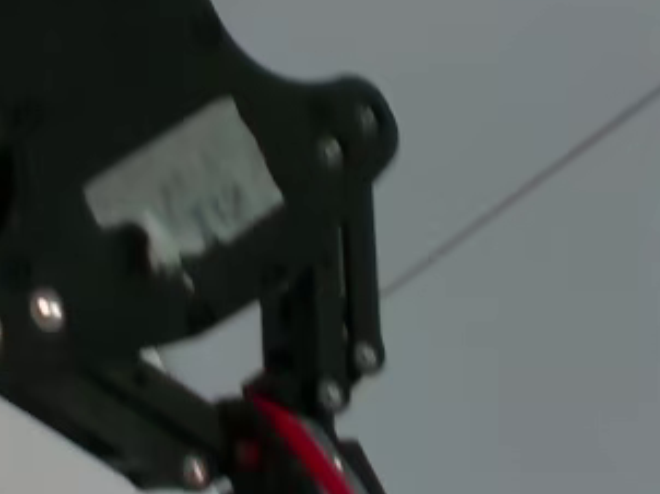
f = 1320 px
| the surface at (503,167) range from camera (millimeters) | 690 |
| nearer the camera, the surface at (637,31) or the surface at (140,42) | surface at (140,42) |
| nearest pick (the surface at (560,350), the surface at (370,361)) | surface at (370,361) |
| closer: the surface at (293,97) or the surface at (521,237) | surface at (293,97) |
